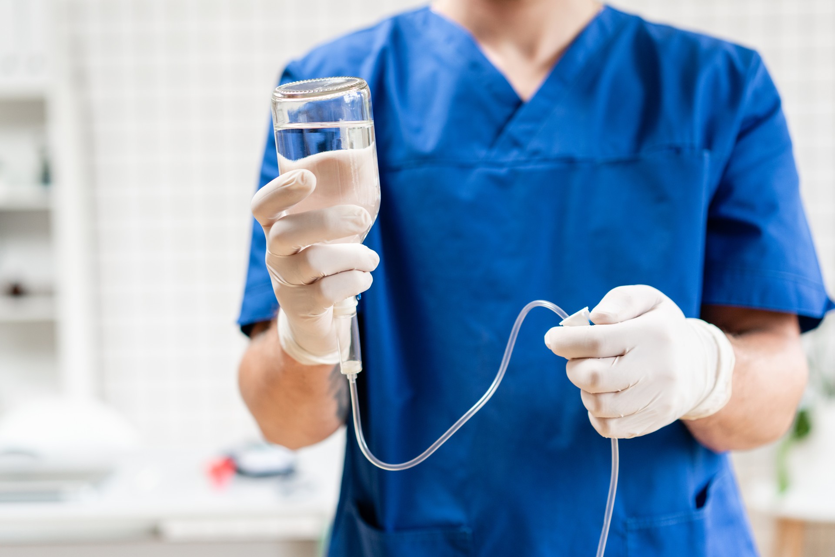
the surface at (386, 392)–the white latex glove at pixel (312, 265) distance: 0.242 m
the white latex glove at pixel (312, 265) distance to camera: 0.857 m
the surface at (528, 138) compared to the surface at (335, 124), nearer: the surface at (335, 124)
